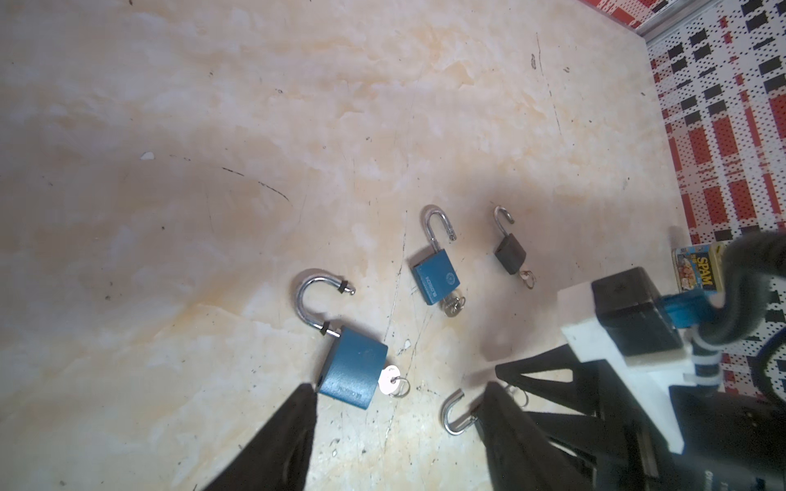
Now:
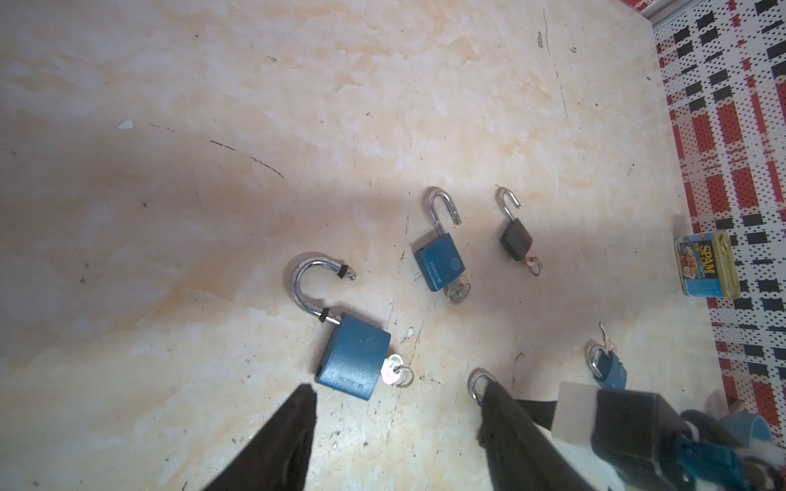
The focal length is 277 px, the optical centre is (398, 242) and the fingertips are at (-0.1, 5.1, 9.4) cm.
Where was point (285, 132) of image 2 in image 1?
[290, 158]
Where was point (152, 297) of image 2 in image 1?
[168, 312]
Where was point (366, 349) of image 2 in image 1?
[364, 360]
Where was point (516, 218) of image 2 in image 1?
[509, 234]
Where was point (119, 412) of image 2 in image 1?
[137, 418]
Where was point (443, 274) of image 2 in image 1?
[438, 289]
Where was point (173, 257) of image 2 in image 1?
[188, 275]
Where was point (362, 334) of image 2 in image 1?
[360, 346]
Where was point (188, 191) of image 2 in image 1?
[202, 215]
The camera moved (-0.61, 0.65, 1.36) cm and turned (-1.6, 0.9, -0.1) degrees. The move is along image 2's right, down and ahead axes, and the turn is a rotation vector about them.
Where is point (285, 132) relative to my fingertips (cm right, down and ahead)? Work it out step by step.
In image 1: (290, 158)
Lens distortion: small, but non-square pixels can throw off triangulation
Depth by eye ≈ 19.9 cm
Right of the camera ≈ -8.1 cm
Down from the camera ≈ -7.4 cm
Offset = (right, down, depth) - fingertips = (-8.1, -7.4, 19.9) - (-0.1, 5.1, 9.4) = (-8.0, -12.5, 10.5) cm
Would the fingertips close on that exact spot? no
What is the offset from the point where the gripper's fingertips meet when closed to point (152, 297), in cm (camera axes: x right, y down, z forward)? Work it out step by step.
In image 1: (168, 312)
Lens distortion: small
With the camera's turn undone = (168, 312) rotated by (1.6, -0.9, 0.1) degrees = (162, 304)
Parallax in x = 162 - 152 = 10 px
Pixels from centre = 162 - 398 = -236 px
Depth = (focal length * move right - pixels from centre * move ahead) / parallax = (277 * (-0.61) - (-236) * 1.36) / 10 = (-168.97 - (-320.96)) / 10 = 151.99 / 10 = 15.2 cm
Right of the camera ≈ -13.5 cm
Down from the camera ≈ 2.8 cm
Offset = (right, down, depth) - fingertips = (-13.5, 2.8, 15.2) - (-0.1, 5.1, 9.4) = (-13.4, -2.3, 5.8) cm
Would the fingertips close on that exact spot? no
